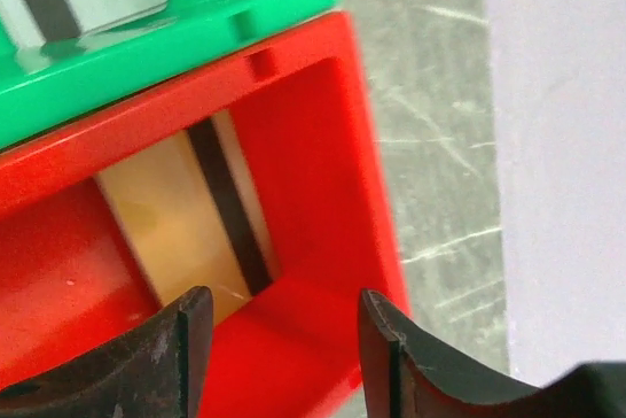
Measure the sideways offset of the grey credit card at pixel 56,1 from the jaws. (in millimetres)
Left: 73 mm.
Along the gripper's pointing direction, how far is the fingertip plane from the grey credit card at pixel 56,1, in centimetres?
7.7 cm.
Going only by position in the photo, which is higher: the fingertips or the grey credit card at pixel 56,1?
The grey credit card at pixel 56,1.
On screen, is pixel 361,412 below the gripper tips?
Yes.
